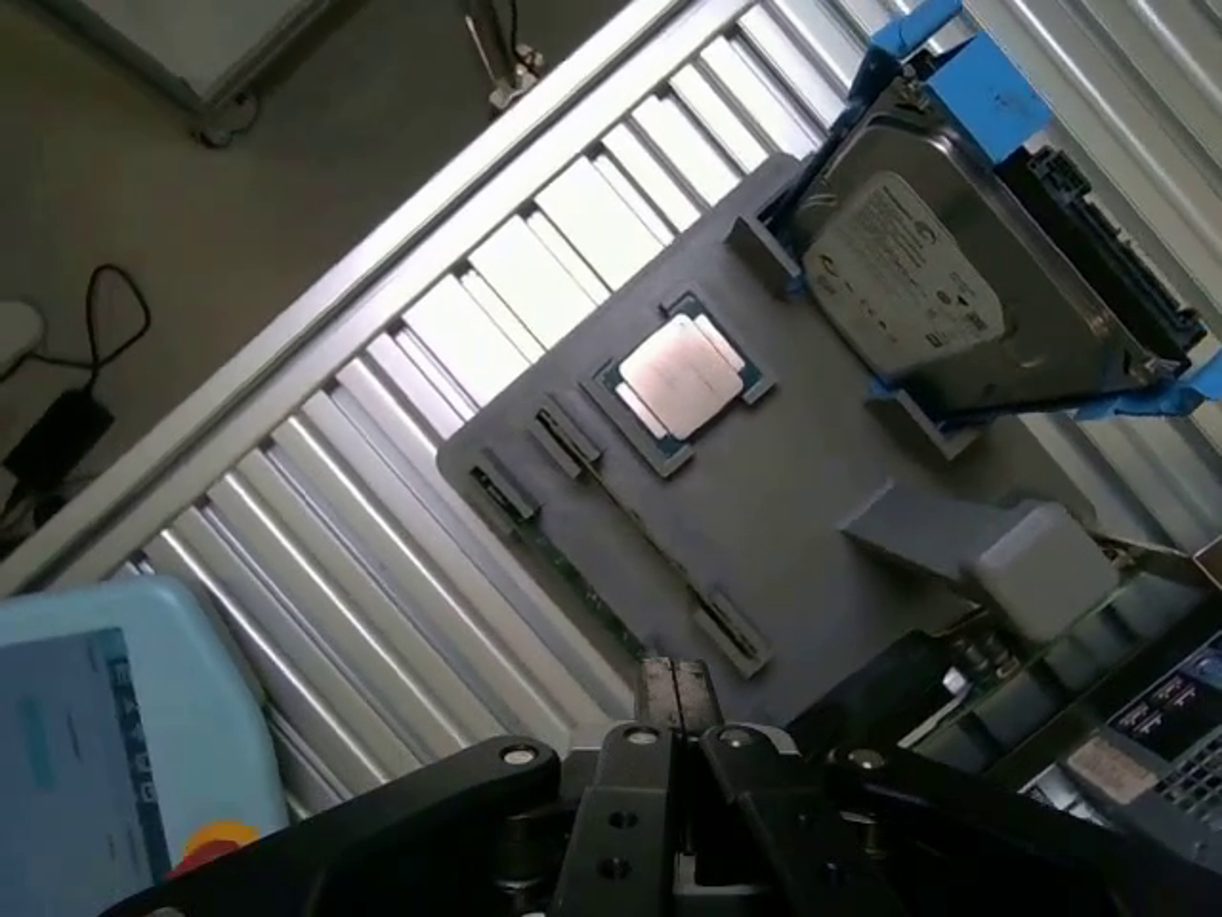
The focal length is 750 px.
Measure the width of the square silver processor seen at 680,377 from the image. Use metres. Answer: About 0.049 metres
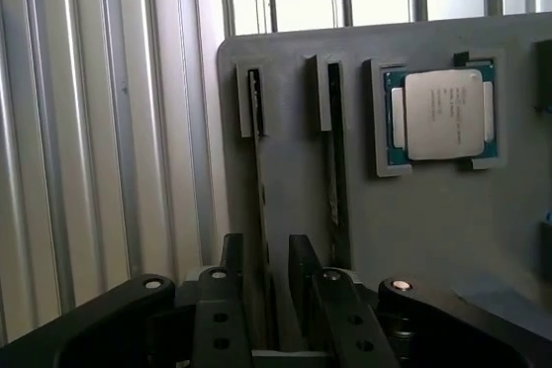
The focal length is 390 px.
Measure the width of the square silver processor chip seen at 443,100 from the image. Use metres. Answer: About 0.038 metres
